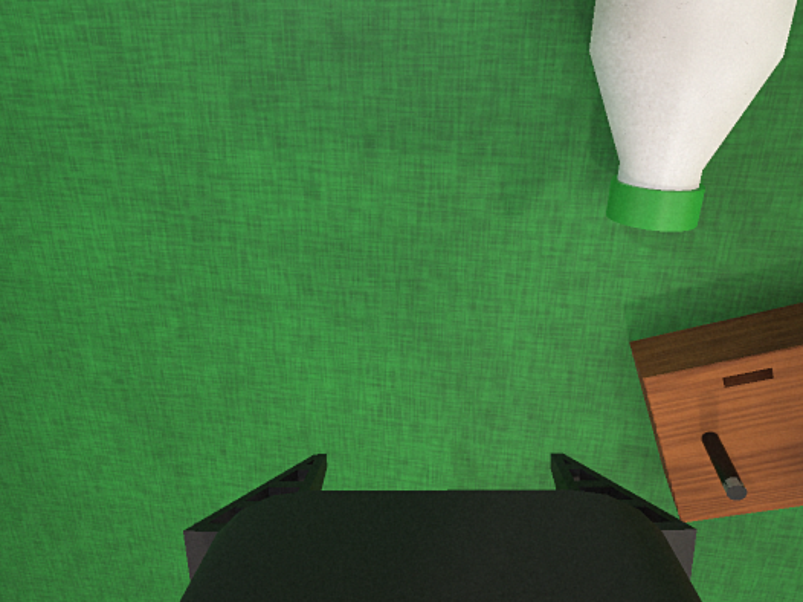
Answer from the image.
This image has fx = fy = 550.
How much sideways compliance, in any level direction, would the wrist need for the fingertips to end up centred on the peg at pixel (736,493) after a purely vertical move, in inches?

4 inches

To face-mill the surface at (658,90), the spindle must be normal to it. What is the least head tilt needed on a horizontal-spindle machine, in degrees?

57 deg

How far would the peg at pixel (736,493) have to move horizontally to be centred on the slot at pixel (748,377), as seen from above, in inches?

1 inch

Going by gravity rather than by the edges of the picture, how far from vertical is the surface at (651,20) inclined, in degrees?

57 deg

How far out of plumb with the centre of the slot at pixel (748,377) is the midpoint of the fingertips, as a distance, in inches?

4 inches

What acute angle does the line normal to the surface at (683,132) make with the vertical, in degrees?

23 deg

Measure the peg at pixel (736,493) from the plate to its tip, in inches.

1 inch

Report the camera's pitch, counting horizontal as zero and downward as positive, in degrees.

63 deg

